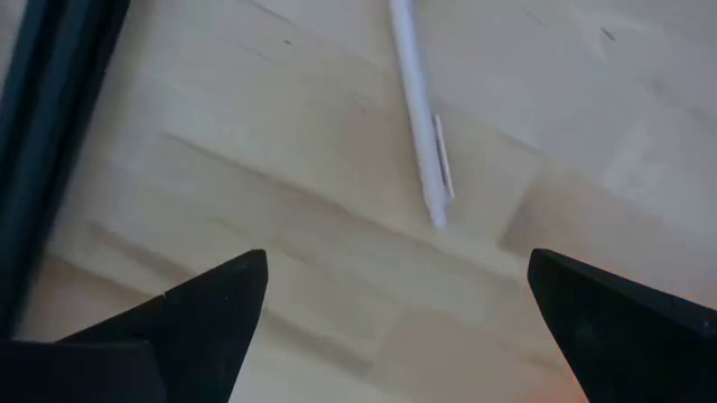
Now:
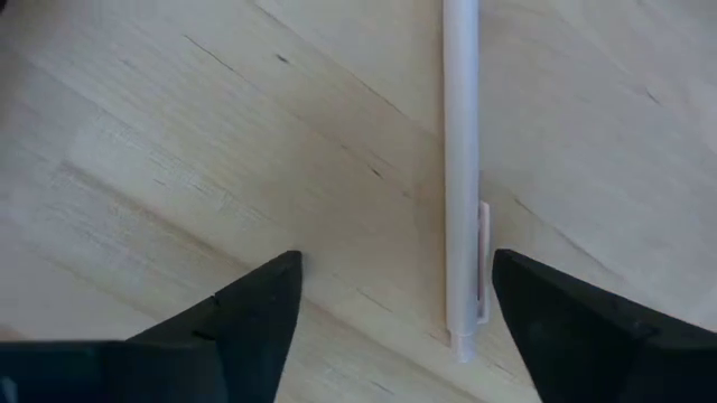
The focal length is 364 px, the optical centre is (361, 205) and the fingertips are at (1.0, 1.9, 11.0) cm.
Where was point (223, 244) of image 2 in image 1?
[271, 172]
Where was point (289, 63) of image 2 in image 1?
[293, 44]
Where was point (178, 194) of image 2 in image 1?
[237, 143]
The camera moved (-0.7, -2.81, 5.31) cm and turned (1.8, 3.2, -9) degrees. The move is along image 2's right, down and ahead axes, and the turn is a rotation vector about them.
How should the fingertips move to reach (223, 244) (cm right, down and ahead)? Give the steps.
Match in image 1: (271, 172)
Lens distortion: small
Corrected for the turn = (271, 172) rotated by (-1.8, -3.2, 9) degrees = (255, 168)
Shift in y = 168 - 244 = -76 px
Pixels from centre = 168 - 205 = -37 px
Depth = (focal length * move down - pixels from centre * move ahead) / shift = (364 * (-2.81) - (-37) * 5.31) / (-76) = (-1022.84 - (-196.47)) / (-76) = -826.37 / (-76) = 10.9 cm
Right of the camera = (x - centre x) * depth / focal length = (223 - 361) * 10.9 / 364 = -4.1 cm
Down from the camera = (y - centre y) * depth / focal length = (244 - 205) * 10.9 / 364 = 1.2 cm
Offset = (right, down, depth) - fingertips = (-4.1, 1.2, 10.9) - (1.0, 1.9, 11.0) = (-5.1, -0.7, -0.1) cm
Would closing now pinch that exact spot? no
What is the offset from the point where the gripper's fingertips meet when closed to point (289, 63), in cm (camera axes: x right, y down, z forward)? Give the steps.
Match in image 1: (293, 44)
Lens distortion: small, but the parallax is too slight for a reliable depth
Estimated depth ≈ 9.4 cm
Right of the camera = (x - centre x) * depth / focal length = (289 - 361) * 9.4 / 364 = -1.9 cm
Down from the camera = (y - centre y) * depth / focal length = (63 - 205) * 9.4 / 364 = -3.7 cm
Offset = (right, down, depth) - fingertips = (-1.9, -3.7, 9.4) - (1.0, 1.9, 11.0) = (-2.9, -5.6, -1.6) cm
Would closing now pinch that exact spot? no
